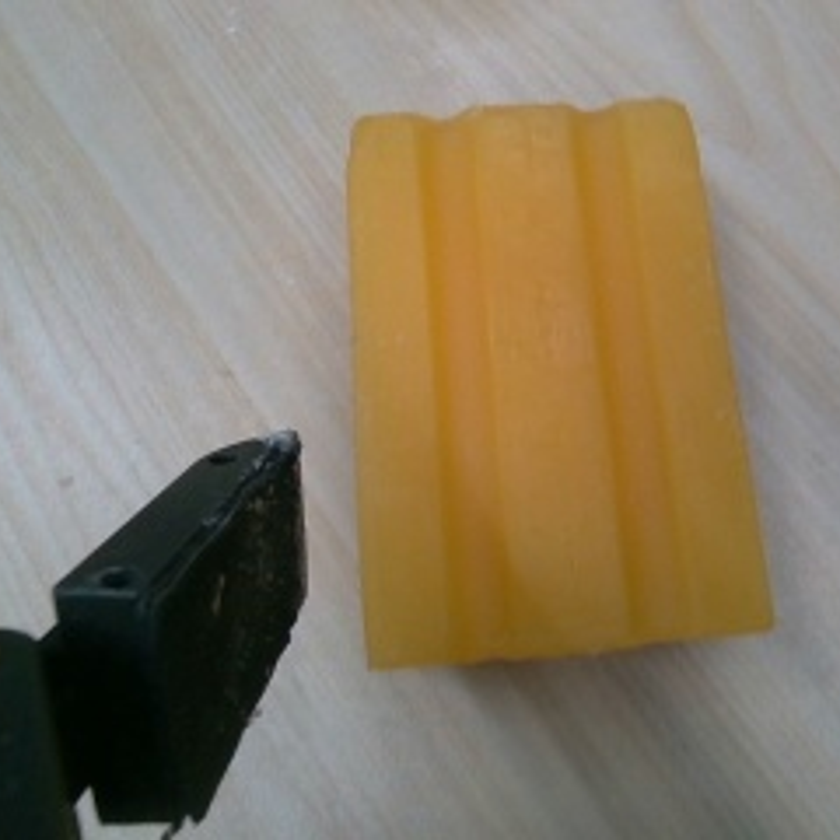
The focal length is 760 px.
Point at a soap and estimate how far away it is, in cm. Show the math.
Location: (547, 376)
Opposite edges: (531, 107), (570, 655)
Apparent size = √((570 − 531)² + (655 − 107)²) = 549 px
Physical size ≈ 10.6 cm
Distance from the camera = focal length × physical size / apparent size = 760 × 10.6 / 549 = 14.7 cm
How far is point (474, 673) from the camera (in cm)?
15.8
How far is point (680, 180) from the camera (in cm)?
15.0
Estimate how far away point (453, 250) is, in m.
0.147
